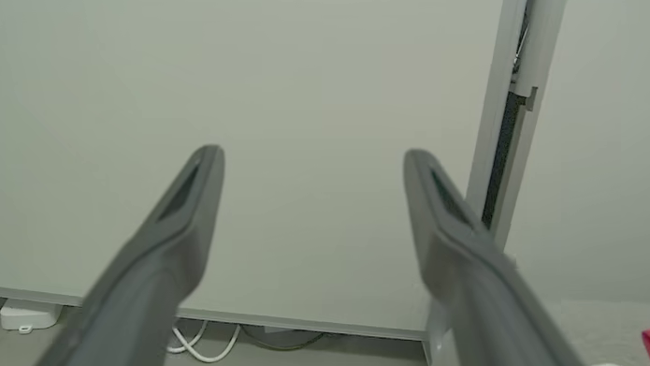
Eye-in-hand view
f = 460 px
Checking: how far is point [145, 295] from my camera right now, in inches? 2.9 inches
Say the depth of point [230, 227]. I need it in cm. 71.7 centimetres
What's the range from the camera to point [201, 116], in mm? 644 millimetres
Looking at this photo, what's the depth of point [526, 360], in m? 0.064 metres
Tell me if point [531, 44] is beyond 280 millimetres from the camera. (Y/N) Y
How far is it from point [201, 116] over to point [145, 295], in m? 0.601 metres
